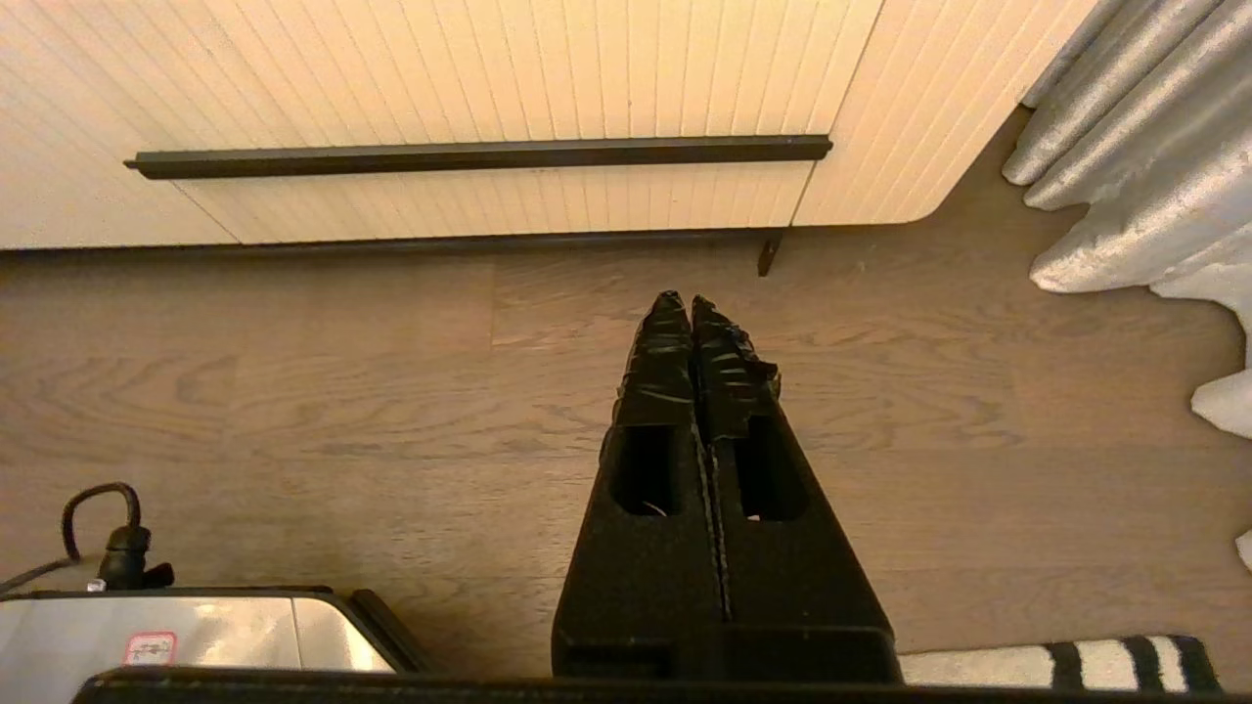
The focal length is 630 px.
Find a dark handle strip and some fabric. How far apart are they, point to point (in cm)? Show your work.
Dark handle strip: at (793, 148), depth ≈ 53.0 cm
Fabric: at (1137, 138), depth ≈ 66.4 cm
Offset across the image ≈ 40.5 cm
Depth offset = 66.4 − 53.0 = 13.4 cm
Total distance = √(offset across the image² + depth offset²) = √(40.5² + 13.4²) = 42.7 cm
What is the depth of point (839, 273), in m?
0.777
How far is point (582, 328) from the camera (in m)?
0.768
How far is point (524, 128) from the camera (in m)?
0.518
